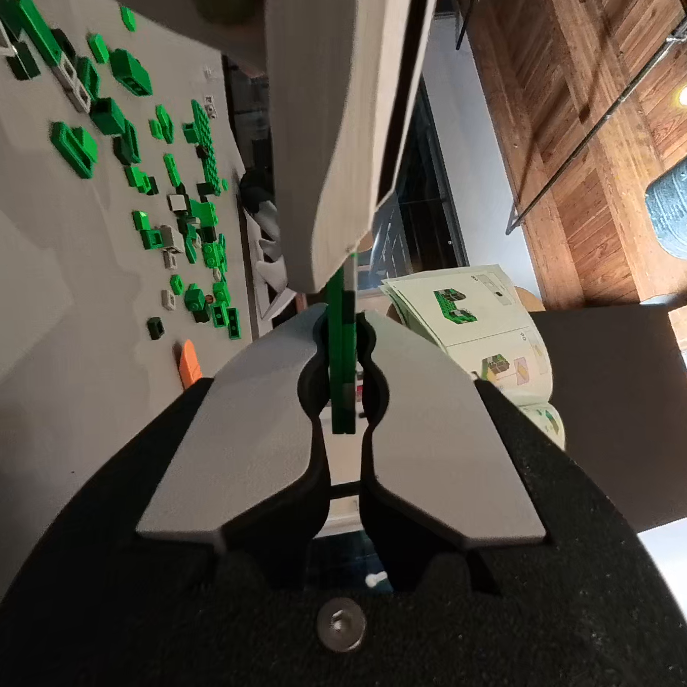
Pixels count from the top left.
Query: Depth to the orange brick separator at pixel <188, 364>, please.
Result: About 19.9 cm
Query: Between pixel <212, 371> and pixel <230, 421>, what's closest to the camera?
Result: Pixel <230, 421>
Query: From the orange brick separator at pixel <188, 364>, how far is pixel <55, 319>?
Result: About 8.8 cm
